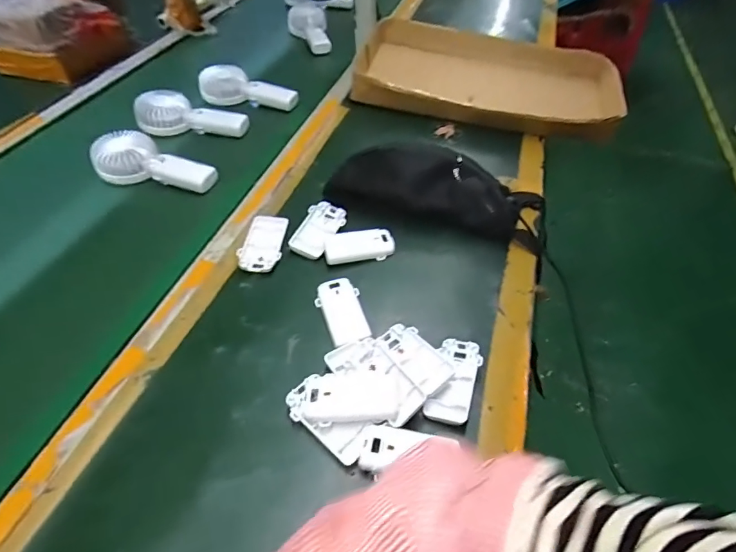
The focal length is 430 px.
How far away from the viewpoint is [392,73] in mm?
1060

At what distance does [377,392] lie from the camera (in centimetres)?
43.5

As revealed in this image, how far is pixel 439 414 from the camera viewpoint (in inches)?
16.84

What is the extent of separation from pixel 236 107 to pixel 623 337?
180.7cm

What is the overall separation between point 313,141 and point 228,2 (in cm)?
71.2

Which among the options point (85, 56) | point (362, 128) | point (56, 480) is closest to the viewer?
point (56, 480)

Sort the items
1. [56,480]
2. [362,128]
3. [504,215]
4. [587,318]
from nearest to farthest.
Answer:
1. [56,480]
2. [504,215]
3. [362,128]
4. [587,318]

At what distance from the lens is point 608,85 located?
89.6 cm

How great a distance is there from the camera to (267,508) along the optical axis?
392 mm

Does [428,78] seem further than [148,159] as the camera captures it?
Yes

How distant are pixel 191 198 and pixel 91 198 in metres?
0.149

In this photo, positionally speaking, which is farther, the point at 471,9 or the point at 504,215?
the point at 471,9

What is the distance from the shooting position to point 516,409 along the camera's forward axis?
17.32 inches

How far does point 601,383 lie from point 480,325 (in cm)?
178.7

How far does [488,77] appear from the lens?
3.455 feet

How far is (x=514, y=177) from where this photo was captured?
2.344 feet

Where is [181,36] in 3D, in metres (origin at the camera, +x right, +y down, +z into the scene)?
(-0.439, -0.572, 1.070)

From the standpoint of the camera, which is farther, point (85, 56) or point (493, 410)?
point (85, 56)

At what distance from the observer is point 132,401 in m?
0.453

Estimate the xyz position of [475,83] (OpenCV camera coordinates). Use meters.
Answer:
(0.276, -0.488, 1.062)

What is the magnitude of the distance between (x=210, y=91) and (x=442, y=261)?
599 millimetres

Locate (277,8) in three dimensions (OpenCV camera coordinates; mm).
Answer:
(-241, -728, 1195)

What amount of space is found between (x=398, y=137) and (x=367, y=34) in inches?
11.47
